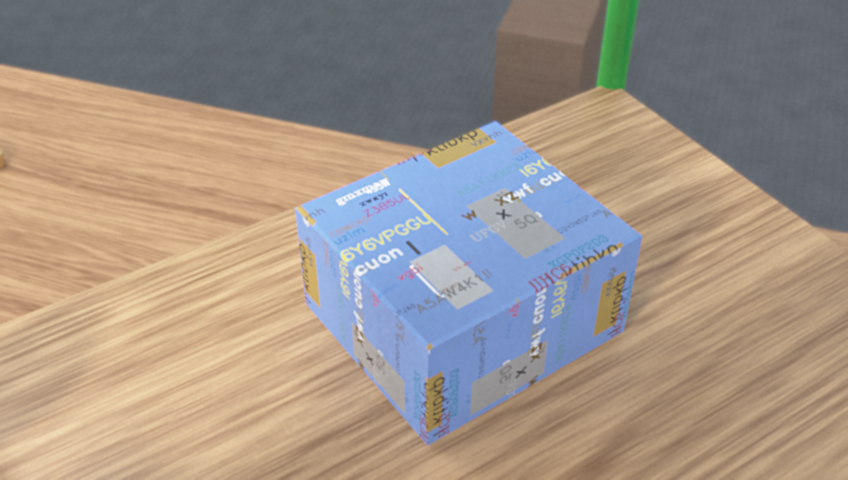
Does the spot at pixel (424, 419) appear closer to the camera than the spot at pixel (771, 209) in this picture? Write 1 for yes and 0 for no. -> 1
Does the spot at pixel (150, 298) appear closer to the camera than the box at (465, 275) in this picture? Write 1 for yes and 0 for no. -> 0
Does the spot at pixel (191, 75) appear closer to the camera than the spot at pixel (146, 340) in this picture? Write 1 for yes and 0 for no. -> 0
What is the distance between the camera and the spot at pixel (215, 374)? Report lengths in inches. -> Approx. 10.4 inches
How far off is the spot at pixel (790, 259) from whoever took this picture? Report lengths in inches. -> Approx. 11.6 inches
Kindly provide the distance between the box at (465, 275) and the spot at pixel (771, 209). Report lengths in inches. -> Approx. 4.8 inches
